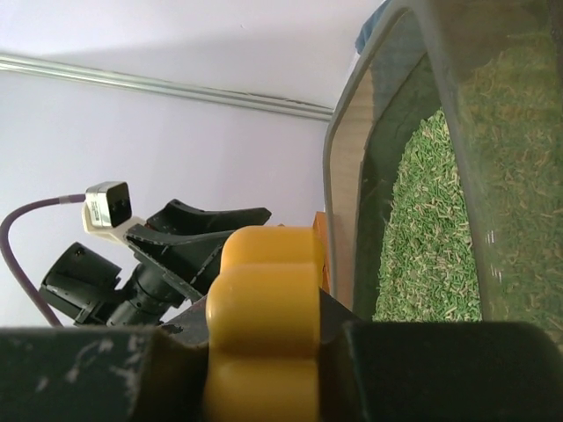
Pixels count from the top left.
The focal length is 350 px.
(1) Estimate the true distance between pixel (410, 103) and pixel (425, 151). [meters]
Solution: It's about 0.048 meters.
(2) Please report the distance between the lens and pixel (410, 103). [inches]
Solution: I'd say 12.7 inches.
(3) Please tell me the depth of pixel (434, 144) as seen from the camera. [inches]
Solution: Close to 12.4 inches.
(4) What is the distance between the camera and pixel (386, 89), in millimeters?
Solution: Approximately 305 millimeters.
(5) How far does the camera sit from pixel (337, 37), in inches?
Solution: Close to 27.6 inches.
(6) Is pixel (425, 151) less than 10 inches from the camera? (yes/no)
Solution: no
